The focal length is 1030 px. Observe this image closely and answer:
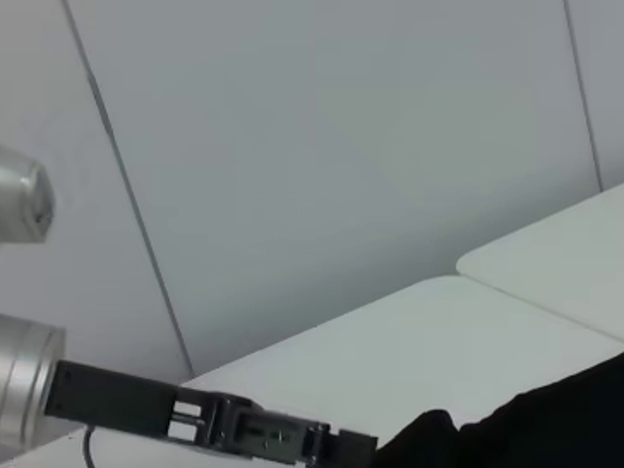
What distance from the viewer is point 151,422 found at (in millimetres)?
459

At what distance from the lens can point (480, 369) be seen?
25.07 inches

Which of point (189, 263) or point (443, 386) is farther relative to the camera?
point (189, 263)

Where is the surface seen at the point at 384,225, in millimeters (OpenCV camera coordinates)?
(60, -7, 848)

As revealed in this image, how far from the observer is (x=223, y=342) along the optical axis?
82.0cm

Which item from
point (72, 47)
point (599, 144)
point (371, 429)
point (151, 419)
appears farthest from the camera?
point (599, 144)

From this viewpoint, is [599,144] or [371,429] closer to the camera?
[371,429]

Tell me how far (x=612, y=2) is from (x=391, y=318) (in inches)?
13.50

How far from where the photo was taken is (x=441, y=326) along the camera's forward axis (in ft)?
2.34

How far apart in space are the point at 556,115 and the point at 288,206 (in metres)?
0.25

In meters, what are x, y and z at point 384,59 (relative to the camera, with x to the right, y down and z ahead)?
(0.057, -0.138, 0.810)

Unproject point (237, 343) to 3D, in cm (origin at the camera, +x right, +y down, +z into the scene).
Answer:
(-5.9, 8.7, 82.5)

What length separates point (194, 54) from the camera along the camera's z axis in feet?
2.48

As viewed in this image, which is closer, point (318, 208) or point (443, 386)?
point (443, 386)

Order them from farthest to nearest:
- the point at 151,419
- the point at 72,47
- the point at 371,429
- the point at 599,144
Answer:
1. the point at 599,144
2. the point at 72,47
3. the point at 371,429
4. the point at 151,419

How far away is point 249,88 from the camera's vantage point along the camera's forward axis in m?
0.78

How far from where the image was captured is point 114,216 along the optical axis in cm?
76.5

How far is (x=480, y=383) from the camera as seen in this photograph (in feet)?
2.04

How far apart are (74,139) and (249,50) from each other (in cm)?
14.4

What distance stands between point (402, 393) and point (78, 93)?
0.31 metres

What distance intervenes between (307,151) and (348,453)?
14.07 inches

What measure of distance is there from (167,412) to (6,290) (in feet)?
1.08

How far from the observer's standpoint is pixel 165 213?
2.552 feet
